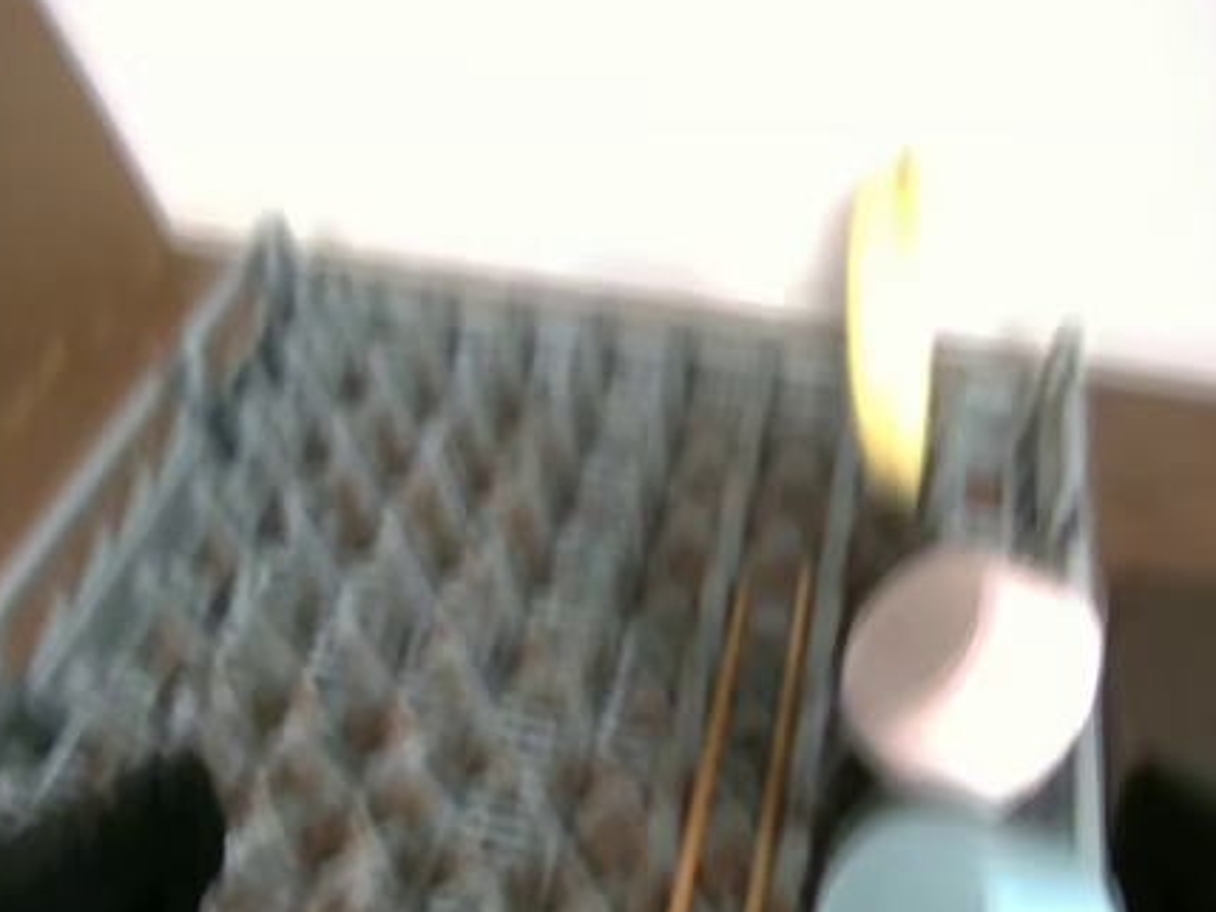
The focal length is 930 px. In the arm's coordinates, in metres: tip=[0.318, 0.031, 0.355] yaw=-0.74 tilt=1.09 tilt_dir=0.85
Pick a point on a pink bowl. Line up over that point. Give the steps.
Pink bowl: at (973, 660)
Going straight down, the gripper lands: below the image
Offset right in the image ≈ 0.121 m
Offset up in the image ≈ 0.130 m
Image right, in the arm's axes = (cos(yaw), sin(yaw)) = (cos(-0.74), sin(-0.74)) = (0.738, -0.674)
Image up, in the arm's axes = (-sin(yaw), cos(yaw)) = (0.674, 0.738)
Move = offset right × image right + offset up × image up = 0.121 × (0.738, -0.674) + 0.130 × (0.674, 0.738) = (0.177, 0.014) m
Goal = tip + move = (0.318, 0.031) + (0.177, 0.014) = (0.495, 0.045) m
Length of the move = √(0.177² + 0.014²) = 0.178 m
Lined up before the move (within 0.02 m)? 0.178 ≥ 0.02, so no
